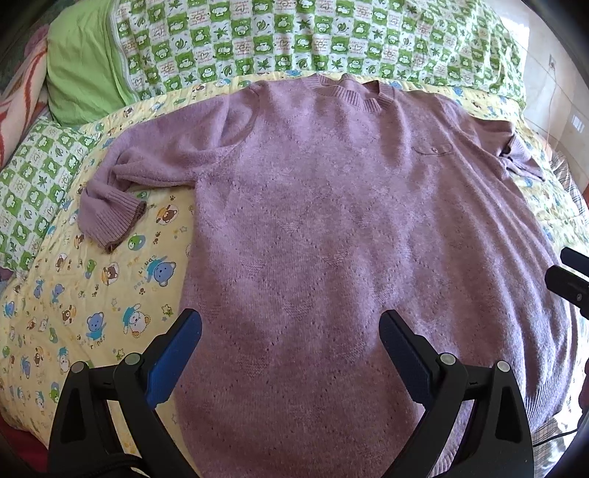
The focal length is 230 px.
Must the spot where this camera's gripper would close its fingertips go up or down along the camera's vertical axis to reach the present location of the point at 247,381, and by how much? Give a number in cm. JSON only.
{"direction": "down", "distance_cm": 5.9}

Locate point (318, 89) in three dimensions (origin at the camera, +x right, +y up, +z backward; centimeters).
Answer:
(5.0, 26.7, -31.7)

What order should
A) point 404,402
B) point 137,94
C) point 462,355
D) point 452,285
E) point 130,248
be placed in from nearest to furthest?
point 404,402
point 462,355
point 452,285
point 130,248
point 137,94

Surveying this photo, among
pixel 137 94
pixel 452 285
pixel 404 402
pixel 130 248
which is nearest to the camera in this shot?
pixel 404 402

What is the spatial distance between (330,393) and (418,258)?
0.144m

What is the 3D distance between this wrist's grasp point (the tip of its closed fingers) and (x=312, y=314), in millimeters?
44

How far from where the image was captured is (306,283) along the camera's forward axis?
0.181 metres

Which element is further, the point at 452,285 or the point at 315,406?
the point at 452,285

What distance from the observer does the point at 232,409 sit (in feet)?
0.389

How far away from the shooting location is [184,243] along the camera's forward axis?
0.714 ft

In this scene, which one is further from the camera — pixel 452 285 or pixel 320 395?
pixel 452 285

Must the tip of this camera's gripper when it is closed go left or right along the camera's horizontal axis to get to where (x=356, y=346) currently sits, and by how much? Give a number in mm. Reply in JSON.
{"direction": "right", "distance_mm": 49}

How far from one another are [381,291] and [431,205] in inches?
5.22

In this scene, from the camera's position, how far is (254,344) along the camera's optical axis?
0.152 m

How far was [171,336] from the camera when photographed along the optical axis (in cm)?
8.0

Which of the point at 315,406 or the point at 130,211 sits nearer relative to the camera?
the point at 315,406

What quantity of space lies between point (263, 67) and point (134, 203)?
14.56 inches

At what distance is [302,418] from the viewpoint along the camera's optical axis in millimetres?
115

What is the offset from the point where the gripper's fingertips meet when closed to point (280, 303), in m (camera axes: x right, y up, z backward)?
(-0.007, -0.009, -0.041)

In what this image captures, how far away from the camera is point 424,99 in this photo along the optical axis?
31.8 cm

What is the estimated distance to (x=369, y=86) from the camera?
353mm

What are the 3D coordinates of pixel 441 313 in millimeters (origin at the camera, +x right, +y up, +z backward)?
(133, -58, -160)

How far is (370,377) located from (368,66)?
1.838 feet

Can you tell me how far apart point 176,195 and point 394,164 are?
11.22 inches

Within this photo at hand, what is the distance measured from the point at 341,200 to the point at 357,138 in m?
0.129

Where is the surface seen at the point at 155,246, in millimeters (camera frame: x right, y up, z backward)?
(-147, 0, -218)

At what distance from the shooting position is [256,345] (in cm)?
15.2
